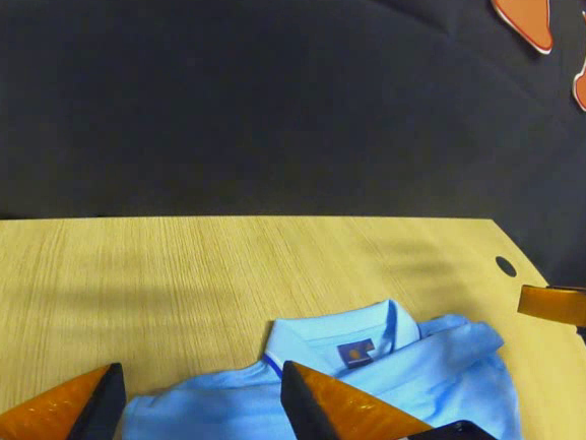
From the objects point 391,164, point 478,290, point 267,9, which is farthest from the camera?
point 478,290

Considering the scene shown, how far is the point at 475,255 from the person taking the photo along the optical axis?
48.9cm

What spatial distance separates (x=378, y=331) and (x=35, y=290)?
0.331m

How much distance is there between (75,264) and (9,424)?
236 millimetres

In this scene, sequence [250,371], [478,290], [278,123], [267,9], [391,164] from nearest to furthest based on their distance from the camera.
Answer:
1. [267,9]
2. [250,371]
3. [278,123]
4. [391,164]
5. [478,290]

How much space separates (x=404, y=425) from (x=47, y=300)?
284 mm

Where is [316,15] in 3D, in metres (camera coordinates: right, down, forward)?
(0.031, -0.175, 0.203)

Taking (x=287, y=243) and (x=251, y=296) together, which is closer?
(x=251, y=296)

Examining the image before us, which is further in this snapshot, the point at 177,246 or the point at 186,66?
the point at 177,246

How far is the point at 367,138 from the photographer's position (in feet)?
1.072

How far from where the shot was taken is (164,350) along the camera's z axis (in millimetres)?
221

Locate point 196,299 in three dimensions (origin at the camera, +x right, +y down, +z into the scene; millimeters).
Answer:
(-84, 81, 273)

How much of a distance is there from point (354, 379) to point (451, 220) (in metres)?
0.417

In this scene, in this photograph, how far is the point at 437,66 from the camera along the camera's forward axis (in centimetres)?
26.9

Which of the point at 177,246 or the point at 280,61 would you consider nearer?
the point at 280,61

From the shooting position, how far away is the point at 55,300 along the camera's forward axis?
0.218m

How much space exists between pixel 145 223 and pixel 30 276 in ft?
0.469

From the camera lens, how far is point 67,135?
0.214 metres

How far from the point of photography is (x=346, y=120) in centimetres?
29.9

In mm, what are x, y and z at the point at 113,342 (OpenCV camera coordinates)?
(-137, 111, 209)

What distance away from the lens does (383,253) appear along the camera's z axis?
413 mm

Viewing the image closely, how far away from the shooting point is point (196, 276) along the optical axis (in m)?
0.294

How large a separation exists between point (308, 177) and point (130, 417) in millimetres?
304
